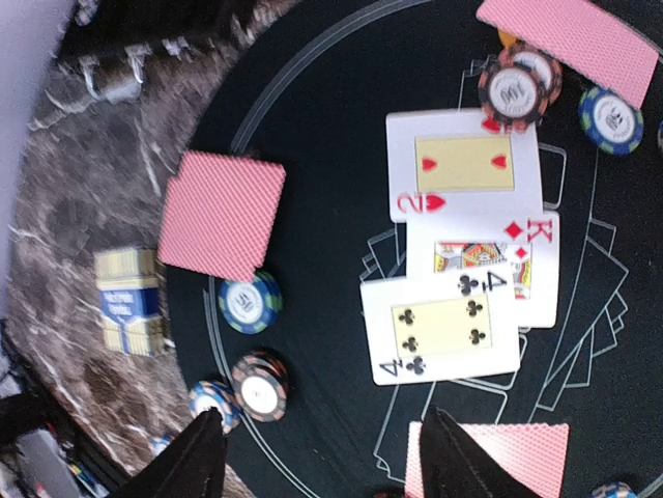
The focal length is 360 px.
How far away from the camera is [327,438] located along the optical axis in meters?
0.218

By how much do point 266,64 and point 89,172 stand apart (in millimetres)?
231

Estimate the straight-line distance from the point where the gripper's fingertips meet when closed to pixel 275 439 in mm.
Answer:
168

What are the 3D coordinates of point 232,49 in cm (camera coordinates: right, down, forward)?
(-7.0, -15.6, 24.1)

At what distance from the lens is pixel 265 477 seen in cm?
23.8

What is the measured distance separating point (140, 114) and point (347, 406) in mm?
301

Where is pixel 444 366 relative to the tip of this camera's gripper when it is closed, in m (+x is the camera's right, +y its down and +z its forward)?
(0.071, 0.016, 0.097)

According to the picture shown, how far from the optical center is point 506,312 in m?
0.177

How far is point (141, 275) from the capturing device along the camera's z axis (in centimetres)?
25.9

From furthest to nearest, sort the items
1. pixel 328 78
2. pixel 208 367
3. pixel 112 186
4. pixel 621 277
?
pixel 112 186
pixel 208 367
pixel 328 78
pixel 621 277

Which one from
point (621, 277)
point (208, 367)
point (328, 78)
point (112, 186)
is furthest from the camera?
point (112, 186)

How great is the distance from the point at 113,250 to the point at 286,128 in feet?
0.595

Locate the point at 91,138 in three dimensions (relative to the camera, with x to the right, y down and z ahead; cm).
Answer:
(-25.1, -12.1, 31.8)

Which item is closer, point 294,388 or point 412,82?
point 412,82

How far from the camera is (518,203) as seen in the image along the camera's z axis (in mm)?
174

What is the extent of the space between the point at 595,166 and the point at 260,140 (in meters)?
0.213

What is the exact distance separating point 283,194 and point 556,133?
0.567ft

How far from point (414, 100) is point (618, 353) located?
0.638ft

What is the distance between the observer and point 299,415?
22.6cm

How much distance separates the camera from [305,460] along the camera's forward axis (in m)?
0.225

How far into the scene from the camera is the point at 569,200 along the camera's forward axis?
16.3 centimetres

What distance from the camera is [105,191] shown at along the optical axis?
30.5 cm

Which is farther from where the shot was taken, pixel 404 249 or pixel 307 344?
pixel 307 344

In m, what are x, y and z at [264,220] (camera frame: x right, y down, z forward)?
(-0.035, -0.018, 0.218)

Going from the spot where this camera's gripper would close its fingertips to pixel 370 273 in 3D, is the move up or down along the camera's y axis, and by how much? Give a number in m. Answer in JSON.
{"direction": "up", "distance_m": 0.038}

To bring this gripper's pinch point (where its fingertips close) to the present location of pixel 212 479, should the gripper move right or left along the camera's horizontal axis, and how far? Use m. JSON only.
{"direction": "left", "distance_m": 0.031}

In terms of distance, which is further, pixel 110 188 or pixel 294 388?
pixel 110 188
